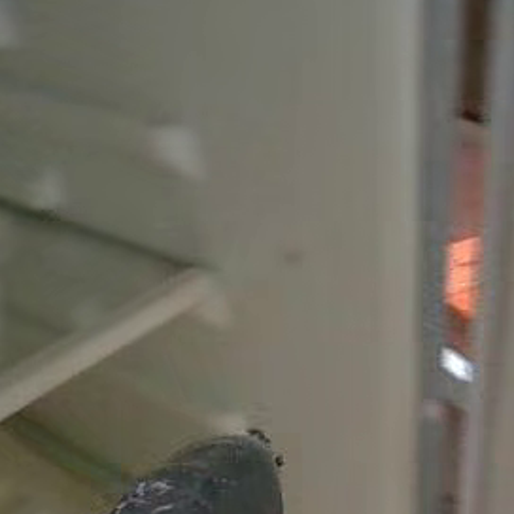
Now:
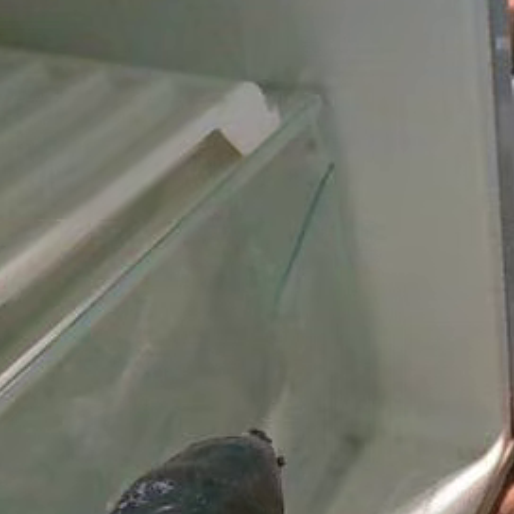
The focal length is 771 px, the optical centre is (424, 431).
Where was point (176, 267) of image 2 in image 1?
out of view
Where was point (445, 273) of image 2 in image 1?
out of view
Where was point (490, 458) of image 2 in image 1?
out of view
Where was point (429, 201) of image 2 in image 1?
out of view
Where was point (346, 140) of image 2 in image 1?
out of view
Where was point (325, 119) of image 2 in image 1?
out of view
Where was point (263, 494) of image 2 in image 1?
on the gripper
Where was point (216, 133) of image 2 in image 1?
out of view
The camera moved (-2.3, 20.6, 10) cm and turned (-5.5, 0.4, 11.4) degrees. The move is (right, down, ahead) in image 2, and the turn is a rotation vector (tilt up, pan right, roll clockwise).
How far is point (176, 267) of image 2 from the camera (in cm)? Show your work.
Match in image 1: out of view, so can't triangulate
Depth by eye ≈ 28.9 cm
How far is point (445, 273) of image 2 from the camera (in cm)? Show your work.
Match in image 1: out of view, so can't triangulate
Depth by eye ≈ 39.6 cm
